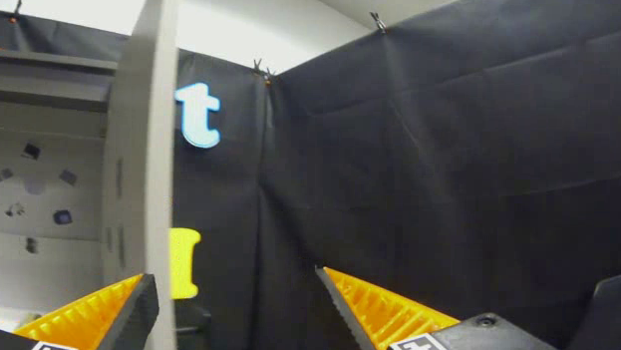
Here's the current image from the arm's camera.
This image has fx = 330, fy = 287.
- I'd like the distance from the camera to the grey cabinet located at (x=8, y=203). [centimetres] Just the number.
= 52.0
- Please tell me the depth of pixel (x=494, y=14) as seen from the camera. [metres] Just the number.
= 0.704
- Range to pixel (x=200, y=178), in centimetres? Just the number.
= 104.7
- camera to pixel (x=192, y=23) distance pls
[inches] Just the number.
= 47.6
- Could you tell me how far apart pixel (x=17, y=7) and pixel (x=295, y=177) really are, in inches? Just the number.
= 49.3
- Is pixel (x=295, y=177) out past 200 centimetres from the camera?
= No.
